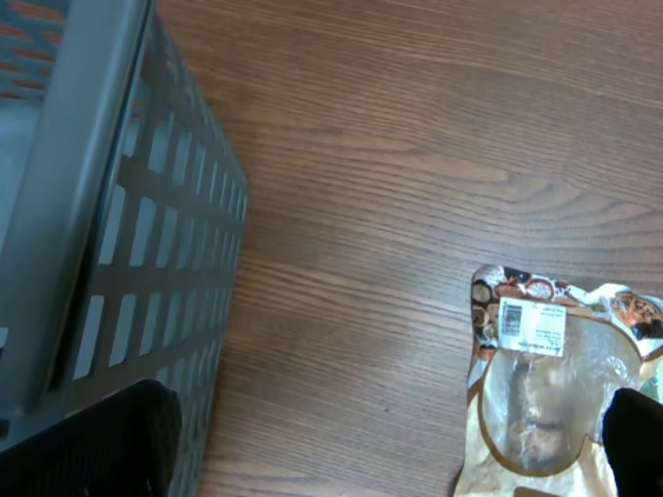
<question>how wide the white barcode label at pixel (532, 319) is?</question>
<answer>around 4.7 centimetres</answer>
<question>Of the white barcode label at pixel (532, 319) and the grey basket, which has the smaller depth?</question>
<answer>the grey basket</answer>
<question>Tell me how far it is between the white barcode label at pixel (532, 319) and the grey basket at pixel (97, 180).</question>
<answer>around 30.6 centimetres</answer>
